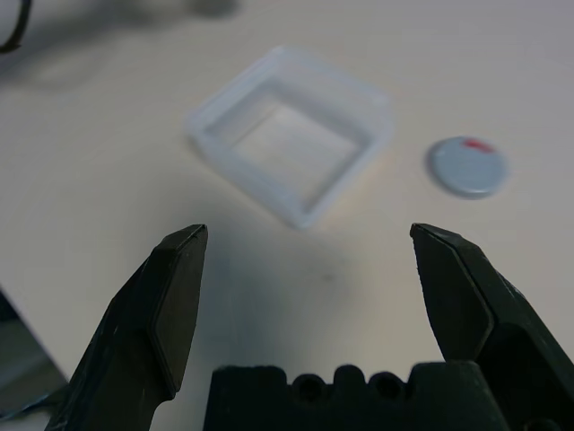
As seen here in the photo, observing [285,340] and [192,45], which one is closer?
[285,340]

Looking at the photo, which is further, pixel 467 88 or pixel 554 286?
pixel 467 88

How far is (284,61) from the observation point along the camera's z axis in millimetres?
299

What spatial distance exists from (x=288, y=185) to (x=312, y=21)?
8.04 inches

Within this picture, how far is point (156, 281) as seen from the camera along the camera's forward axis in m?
0.089

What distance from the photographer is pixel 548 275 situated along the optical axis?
20.6 cm

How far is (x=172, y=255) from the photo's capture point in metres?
0.098

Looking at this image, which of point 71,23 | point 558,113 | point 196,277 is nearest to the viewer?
point 196,277

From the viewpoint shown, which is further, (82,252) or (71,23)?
(71,23)

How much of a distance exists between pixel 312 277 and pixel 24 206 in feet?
0.726

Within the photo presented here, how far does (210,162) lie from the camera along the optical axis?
0.891 ft

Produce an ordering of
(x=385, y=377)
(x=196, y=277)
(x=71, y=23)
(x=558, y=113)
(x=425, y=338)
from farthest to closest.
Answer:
(x=71, y=23) > (x=558, y=113) > (x=425, y=338) > (x=196, y=277) > (x=385, y=377)

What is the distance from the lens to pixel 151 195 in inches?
10.20

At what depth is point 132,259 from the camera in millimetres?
233

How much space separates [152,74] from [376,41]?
0.213 meters

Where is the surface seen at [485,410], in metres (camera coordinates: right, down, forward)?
(0.033, 0.032, 0.057)

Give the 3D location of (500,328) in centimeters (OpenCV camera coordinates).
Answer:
(4.7, 2.5, 7.7)

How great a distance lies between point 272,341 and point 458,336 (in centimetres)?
12.7

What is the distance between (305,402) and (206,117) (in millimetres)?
259

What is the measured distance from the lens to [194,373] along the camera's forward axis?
0.642 feet

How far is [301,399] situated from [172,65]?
34.3 centimetres

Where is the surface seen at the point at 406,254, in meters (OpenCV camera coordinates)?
(0.078, 0.024, 0.221)

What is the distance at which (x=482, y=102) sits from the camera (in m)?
0.280
